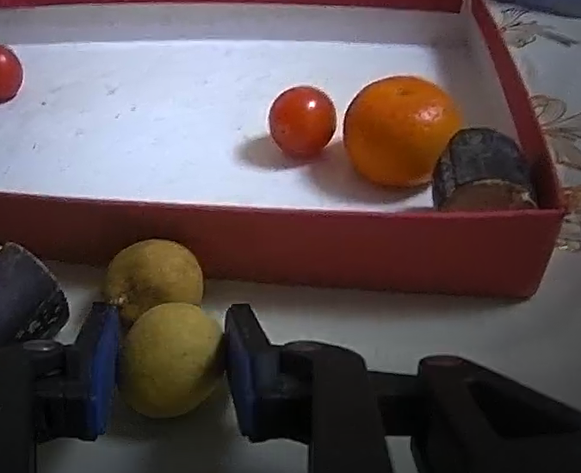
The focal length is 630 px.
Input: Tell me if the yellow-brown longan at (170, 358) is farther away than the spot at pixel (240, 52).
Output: No
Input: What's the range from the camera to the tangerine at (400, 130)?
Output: ~22.0 centimeters
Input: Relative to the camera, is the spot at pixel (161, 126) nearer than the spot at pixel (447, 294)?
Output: No
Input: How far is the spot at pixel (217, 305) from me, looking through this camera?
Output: ~19.1 centimeters
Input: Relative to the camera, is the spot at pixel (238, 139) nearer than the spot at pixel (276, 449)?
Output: No
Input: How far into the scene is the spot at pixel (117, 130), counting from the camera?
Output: ~27.3 centimeters
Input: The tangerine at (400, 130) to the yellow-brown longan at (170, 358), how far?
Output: ~12.6 centimeters
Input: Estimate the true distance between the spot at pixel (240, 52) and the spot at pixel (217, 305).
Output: ~17.9 centimeters
